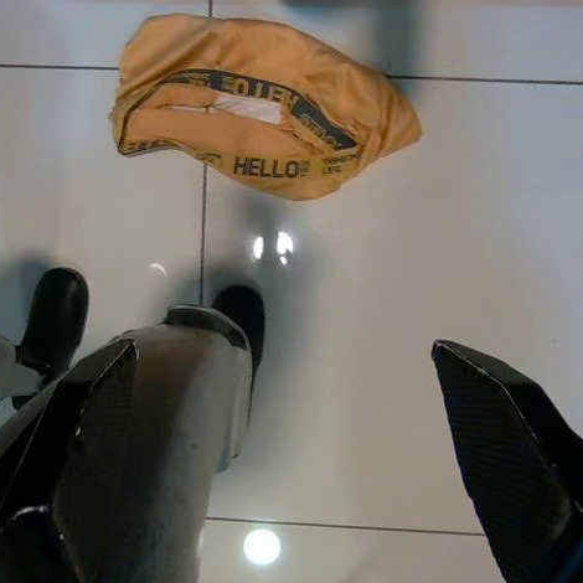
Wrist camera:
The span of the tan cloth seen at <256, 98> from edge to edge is 0.18 meters.
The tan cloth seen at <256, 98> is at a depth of 0.58 meters.
